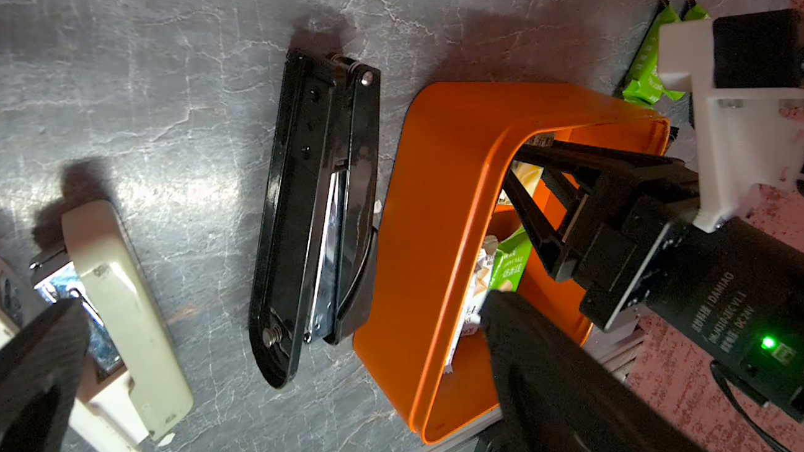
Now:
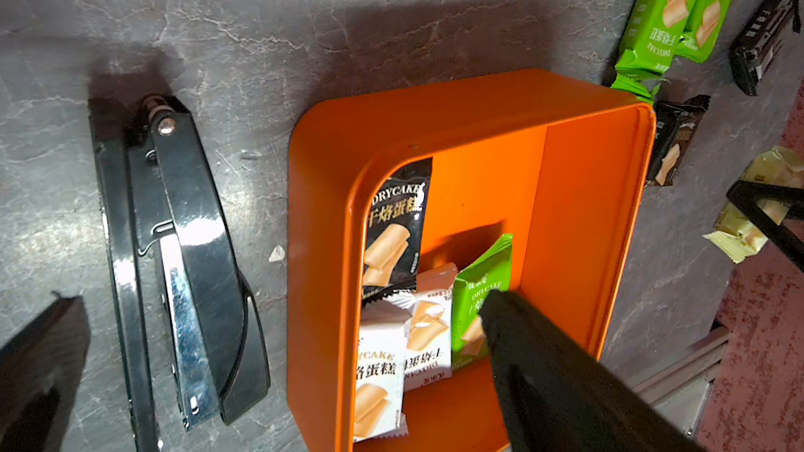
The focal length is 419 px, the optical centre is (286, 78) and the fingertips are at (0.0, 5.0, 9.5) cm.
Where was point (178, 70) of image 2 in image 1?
[350, 37]
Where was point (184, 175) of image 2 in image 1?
[365, 122]
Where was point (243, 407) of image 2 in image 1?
[351, 329]
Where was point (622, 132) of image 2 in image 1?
[638, 142]
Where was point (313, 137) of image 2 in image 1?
[437, 109]
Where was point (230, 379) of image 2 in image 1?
[346, 304]
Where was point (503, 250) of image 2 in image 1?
[524, 235]
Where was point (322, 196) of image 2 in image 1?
[450, 156]
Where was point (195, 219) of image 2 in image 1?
[362, 160]
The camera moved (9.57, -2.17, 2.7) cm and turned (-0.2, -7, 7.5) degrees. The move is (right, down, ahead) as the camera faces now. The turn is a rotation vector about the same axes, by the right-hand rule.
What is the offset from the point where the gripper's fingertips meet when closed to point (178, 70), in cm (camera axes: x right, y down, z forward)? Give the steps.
Same point in image 1: (350, 37)
Lens distortion: small
With the camera's turn undone = (350, 37) rotated by (0.2, 7, -7.5) degrees = (397, 23)
Disparity in x = 397 - 178 = 219 px
Pixels from centre = 397 - 286 = 111 px
Depth = (focal length · move right - pixels from centre · move ahead) / disparity = (419 · 9.57 - 111 · 2.7) / 219 = (4009.83 - 299.7) / 219 = 3710.13 / 219 = 16.9 cm
Right of the camera = (x - centre x) · depth / focal length = (178 - 286) · 16.9 / 419 = -4.4 cm
Down from the camera = (y - centre y) · depth / focal length = (70 - 78) · 16.9 / 419 = -0.3 cm
Offset = (right, down, depth) - fingertips = (-4.4, -0.3, 16.9) - (0.0, 5.0, 9.5) = (-4.4, -5.3, 7.4) cm
Is that point where the fingertips would close? no
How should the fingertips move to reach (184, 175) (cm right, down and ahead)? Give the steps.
Same point in image 1: (365, 122)
Lens distortion: small
With the camera's turn undone = (365, 122) rotated by (0.2, 7, -7.5) degrees = (425, 107)
Disparity in x = 425 - 184 = 241 px
Pixels from centre = 425 - 286 = 139 px
Depth = (focal length · move right - pixels from centre · move ahead) / disparity = (419 · 9.57 - 139 · 2.7) / 241 = (4009.83 - 375.3) / 241 = 3634.53 / 241 = 15.1 cm
Right of the camera ≈ -3.7 cm
Down from the camera ≈ 3.3 cm
Offset = (right, down, depth) - fingertips = (-3.7, 3.3, 15.1) - (0.0, 5.0, 9.5) = (-3.7, -1.7, 5.6) cm
Is that point where the fingertips would close? no
